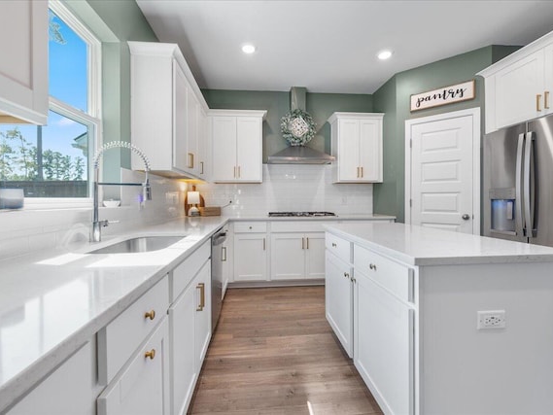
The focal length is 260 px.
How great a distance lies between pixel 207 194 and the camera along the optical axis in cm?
399

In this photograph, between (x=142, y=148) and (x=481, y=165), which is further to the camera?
(x=481, y=165)

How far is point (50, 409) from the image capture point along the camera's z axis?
1.54ft

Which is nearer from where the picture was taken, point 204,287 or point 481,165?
point 204,287

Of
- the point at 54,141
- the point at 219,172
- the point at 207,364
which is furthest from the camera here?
the point at 219,172

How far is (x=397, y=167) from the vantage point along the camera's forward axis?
3.55 metres

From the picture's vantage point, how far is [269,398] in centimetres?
155

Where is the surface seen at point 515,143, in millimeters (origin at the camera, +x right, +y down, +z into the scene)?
(2106, -564, 2315)

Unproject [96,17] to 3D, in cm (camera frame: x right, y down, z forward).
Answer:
(-117, -124, 173)

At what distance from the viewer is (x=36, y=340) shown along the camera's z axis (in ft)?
1.50

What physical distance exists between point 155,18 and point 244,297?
3002mm

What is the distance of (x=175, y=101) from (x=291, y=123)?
1.93 m

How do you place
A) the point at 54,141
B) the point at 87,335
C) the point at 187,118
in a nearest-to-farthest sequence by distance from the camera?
the point at 87,335 → the point at 54,141 → the point at 187,118

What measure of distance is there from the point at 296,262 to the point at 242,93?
8.62 feet

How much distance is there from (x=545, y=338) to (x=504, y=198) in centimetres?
177

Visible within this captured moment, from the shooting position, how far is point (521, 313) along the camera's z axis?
1082mm

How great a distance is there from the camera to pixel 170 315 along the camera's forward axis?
112 cm

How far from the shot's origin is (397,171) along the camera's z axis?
11.6ft

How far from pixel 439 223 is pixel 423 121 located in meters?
1.29

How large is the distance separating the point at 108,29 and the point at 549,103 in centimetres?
351

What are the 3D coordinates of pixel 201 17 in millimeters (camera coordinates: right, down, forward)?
(-682, -1738, 2419)

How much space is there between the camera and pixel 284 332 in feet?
7.53
